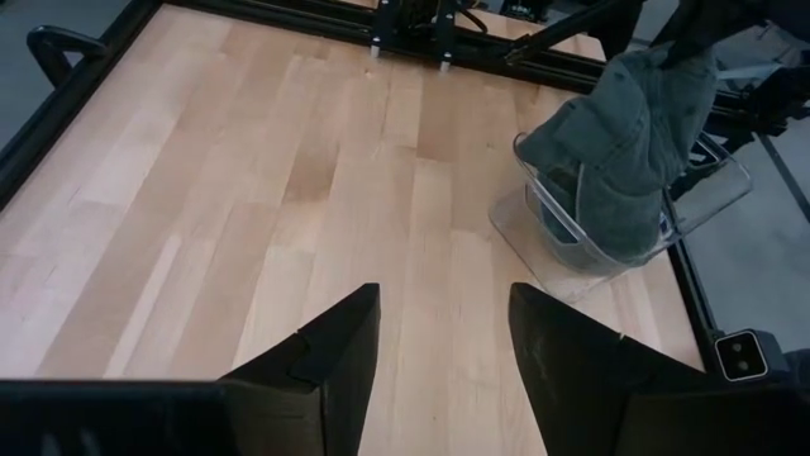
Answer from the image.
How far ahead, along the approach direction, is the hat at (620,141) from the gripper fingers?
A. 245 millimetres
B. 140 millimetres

A. 245 millimetres

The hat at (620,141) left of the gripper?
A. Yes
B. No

B. No

